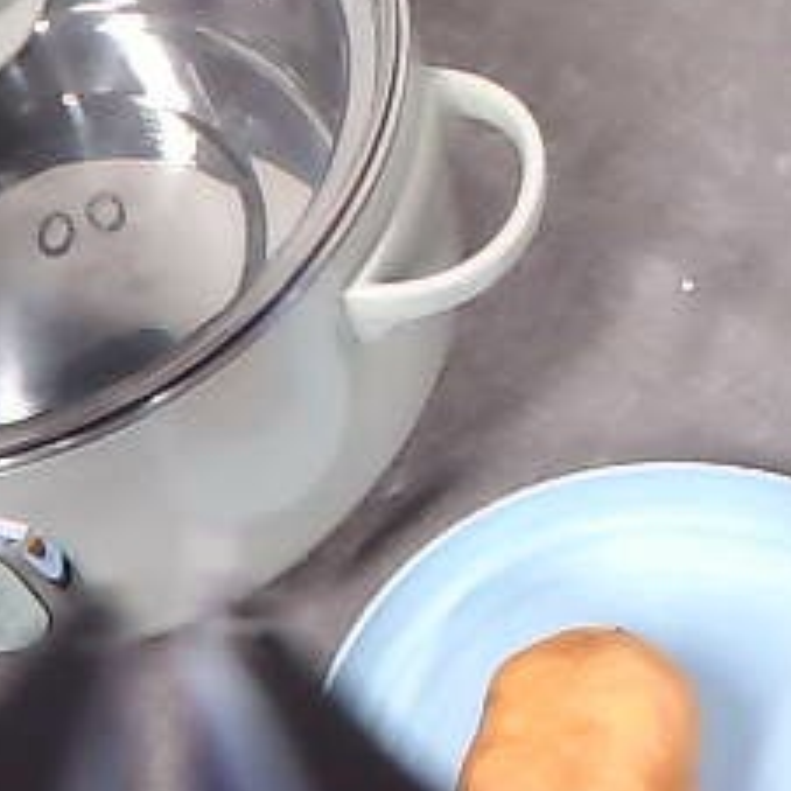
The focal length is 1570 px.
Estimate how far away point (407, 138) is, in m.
0.388
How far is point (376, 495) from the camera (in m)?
0.478
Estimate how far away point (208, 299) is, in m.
0.495
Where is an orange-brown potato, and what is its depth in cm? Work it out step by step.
Position in the image: (579, 771)
Opposite edges: (463, 771), (694, 777)
Size in pixels = √((694 - 463)² + (777 - 771)²) = 231 px
Real size ≈ 5.3 cm
Depth = focal length × real size / size in pixels = 1570 × 5.3 / 231 = 36.0 cm
